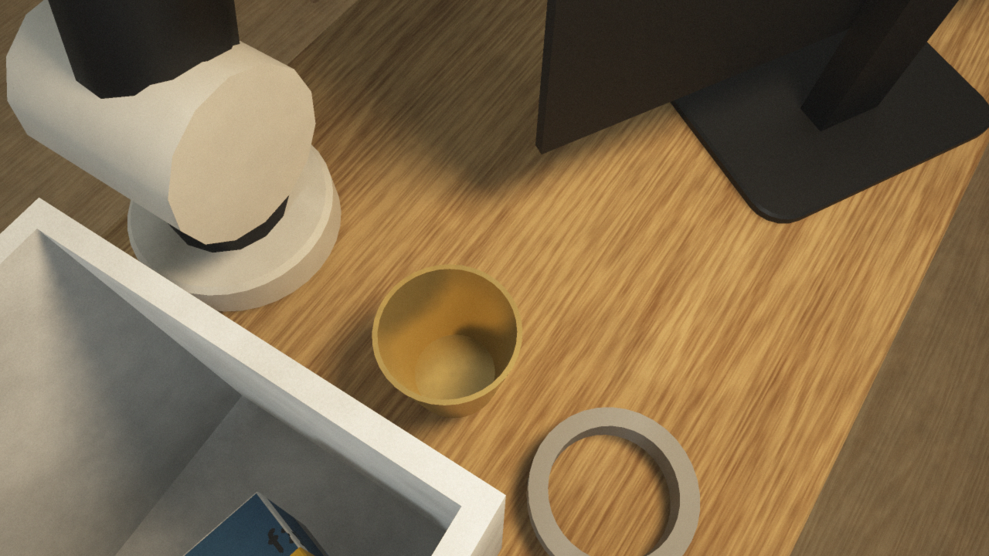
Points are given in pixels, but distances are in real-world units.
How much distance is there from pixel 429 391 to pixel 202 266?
0.170m

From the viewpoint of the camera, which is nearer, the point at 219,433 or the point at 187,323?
the point at 187,323

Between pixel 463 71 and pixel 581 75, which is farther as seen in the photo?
pixel 463 71

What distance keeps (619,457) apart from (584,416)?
0.128ft

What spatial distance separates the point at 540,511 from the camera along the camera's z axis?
15.25 inches

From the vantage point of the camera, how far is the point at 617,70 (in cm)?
37.7

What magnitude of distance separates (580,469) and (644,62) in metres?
0.245

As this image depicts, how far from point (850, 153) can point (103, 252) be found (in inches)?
19.49

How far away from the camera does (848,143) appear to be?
0.514m

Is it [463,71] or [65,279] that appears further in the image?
[463,71]

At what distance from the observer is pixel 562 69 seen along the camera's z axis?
0.354 metres

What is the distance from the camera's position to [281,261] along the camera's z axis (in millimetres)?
445

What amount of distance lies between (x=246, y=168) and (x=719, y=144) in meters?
0.340

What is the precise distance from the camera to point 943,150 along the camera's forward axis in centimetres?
51.3

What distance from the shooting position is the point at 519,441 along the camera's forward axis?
0.428 m

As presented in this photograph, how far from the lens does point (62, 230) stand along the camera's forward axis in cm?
24.3

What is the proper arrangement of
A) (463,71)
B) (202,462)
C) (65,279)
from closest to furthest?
(65,279), (202,462), (463,71)

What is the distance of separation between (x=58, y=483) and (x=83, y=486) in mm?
19

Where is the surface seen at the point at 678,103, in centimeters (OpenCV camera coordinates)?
(14.5, -13.7, 53.3)

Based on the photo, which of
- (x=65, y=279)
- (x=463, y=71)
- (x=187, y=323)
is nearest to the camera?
(x=187, y=323)

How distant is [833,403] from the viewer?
0.438 metres

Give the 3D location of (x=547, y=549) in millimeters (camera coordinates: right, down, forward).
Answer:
(30, 155, 386)

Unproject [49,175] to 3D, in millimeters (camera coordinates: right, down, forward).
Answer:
(-1064, -245, 1624)
